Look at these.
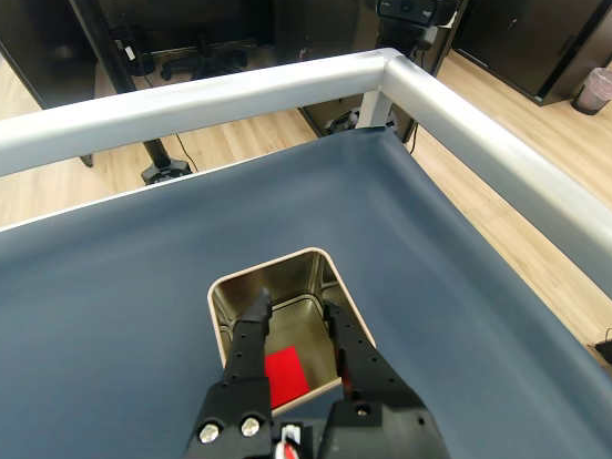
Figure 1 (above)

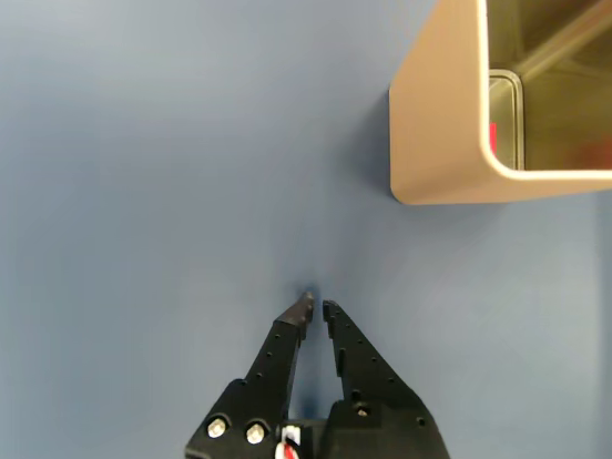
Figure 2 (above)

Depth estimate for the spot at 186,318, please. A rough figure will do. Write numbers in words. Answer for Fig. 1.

eight inches

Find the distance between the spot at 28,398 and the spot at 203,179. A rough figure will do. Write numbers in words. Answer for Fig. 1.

nine inches

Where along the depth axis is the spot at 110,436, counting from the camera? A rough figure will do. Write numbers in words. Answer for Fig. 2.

six inches

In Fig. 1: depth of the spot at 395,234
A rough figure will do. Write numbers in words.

eleven inches

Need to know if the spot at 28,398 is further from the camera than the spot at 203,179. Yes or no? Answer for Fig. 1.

no

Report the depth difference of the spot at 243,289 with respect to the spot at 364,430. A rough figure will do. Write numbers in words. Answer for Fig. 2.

three inches

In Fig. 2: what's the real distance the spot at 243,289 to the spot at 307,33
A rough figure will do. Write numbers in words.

six inches

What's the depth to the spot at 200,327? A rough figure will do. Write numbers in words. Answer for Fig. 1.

eight inches

